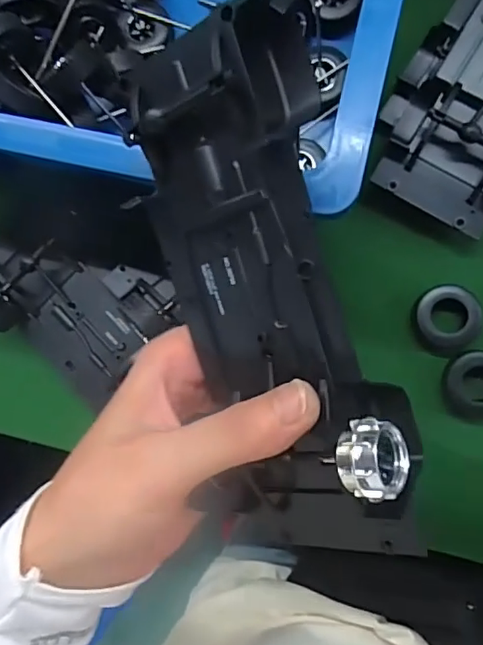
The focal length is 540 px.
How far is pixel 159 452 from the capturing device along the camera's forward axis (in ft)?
0.58

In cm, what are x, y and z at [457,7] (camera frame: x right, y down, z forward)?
(13.0, -18.9, 31.9)

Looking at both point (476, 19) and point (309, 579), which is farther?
point (309, 579)

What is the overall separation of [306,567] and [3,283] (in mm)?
304

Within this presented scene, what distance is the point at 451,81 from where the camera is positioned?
0.30m

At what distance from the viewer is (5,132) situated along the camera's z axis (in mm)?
254

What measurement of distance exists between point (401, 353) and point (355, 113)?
16.1cm

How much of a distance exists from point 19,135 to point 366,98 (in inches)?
6.35

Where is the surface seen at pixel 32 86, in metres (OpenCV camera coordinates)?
(-0.123, -0.139, 0.314)

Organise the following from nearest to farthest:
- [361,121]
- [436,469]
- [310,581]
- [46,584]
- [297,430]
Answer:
[297,430] → [46,584] → [361,121] → [436,469] → [310,581]

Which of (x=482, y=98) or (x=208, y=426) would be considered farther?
(x=482, y=98)

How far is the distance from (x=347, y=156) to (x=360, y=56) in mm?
44

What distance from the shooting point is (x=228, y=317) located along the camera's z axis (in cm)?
20.3

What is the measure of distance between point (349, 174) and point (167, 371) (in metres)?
0.11

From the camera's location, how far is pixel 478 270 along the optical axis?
12.73 inches

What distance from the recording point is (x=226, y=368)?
8.22 inches

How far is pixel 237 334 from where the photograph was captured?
0.662ft

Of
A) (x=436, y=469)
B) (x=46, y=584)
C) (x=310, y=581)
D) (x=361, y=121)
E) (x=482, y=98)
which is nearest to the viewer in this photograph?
(x=46, y=584)

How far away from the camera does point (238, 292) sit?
19.8cm

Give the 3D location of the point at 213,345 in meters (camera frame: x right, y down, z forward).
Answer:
(-0.011, 0.009, 0.210)

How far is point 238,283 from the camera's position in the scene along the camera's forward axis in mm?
196

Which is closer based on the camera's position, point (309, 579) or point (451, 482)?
point (451, 482)

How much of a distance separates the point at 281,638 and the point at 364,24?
34.2 centimetres
